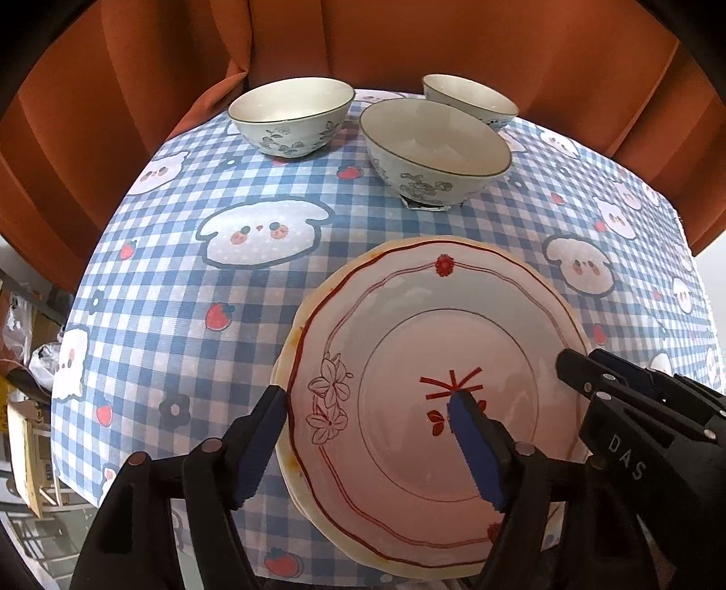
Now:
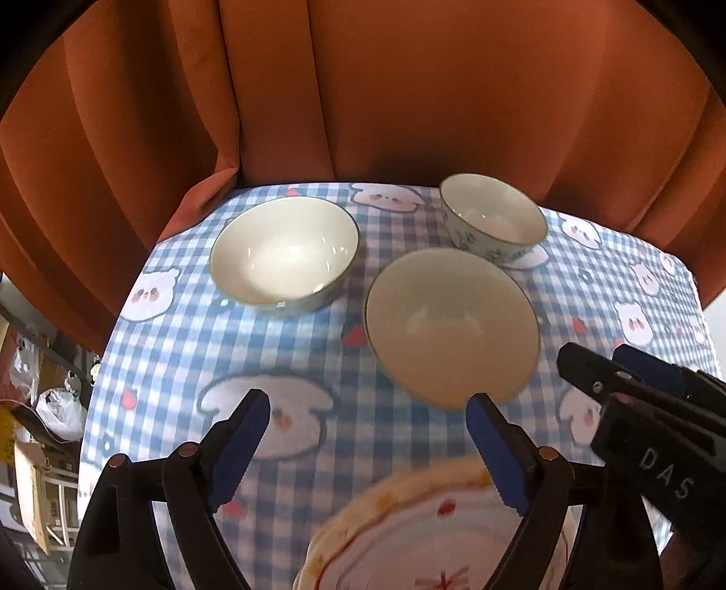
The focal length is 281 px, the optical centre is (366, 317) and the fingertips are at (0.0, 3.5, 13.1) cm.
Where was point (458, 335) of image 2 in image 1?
[441, 160]
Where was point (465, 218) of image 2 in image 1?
[445, 92]
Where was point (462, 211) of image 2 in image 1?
[442, 88]
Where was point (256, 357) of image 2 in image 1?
[257, 191]
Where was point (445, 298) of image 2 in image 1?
[431, 133]
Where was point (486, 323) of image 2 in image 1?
[464, 152]
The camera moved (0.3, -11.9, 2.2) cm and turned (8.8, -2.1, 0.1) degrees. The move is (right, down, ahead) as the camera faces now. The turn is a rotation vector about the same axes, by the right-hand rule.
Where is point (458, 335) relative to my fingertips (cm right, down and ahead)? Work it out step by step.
In image 1: (441, 160)
Lens distortion: too large to triangulate
Depth ≈ 21.2 cm
Right of the camera ≈ 7.2 cm
Down from the camera ≈ 1.4 cm
Offset = (right, down, depth) - fingertips = (7.2, 1.4, 21.2) - (0.0, 3.5, 13.1) = (7.2, -2.1, 8.1) cm
Would the fingertips close on that exact spot? no
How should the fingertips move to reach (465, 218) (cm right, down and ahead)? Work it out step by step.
In image 1: (445, 92)
Lens distortion: too large to triangulate
Depth ≈ 29.3 cm
Right of the camera ≈ 11.4 cm
Down from the camera ≈ -11.3 cm
Offset = (right, down, depth) - fingertips = (11.4, -11.3, 29.3) - (0.0, 3.5, 13.1) = (11.4, -14.8, 16.2) cm
Would the fingertips close on that exact spot? no
